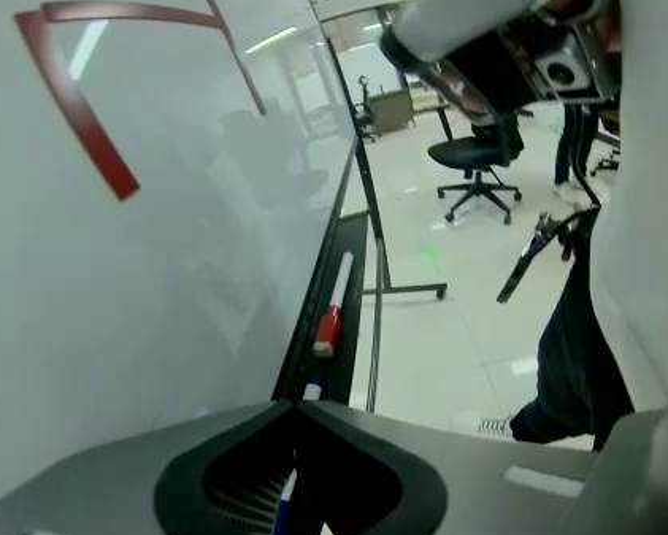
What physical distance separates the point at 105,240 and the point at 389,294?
1350mm

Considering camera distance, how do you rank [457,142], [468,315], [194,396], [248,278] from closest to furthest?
[194,396] → [248,278] → [468,315] → [457,142]

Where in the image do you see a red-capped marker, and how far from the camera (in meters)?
(332, 323), 0.178 meters

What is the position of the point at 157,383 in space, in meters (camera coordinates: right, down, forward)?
(-0.062, 0.042, 0.066)

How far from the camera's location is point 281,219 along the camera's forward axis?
17.8 centimetres

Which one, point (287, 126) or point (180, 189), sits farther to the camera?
point (287, 126)

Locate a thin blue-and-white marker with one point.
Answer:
(284, 502)

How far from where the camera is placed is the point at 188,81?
0.303 feet

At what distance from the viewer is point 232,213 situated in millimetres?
121

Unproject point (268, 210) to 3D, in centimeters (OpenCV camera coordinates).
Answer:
(-4.4, -4.0, 16.1)

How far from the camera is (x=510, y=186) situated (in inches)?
68.49

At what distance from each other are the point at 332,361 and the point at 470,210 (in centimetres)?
200.1

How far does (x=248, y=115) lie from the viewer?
0.146 meters

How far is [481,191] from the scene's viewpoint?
5.601ft

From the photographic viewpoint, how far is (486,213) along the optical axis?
5.569ft

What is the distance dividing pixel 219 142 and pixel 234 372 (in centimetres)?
12.4

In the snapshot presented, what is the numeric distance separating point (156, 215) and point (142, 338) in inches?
1.84

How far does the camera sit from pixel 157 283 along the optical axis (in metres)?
0.073
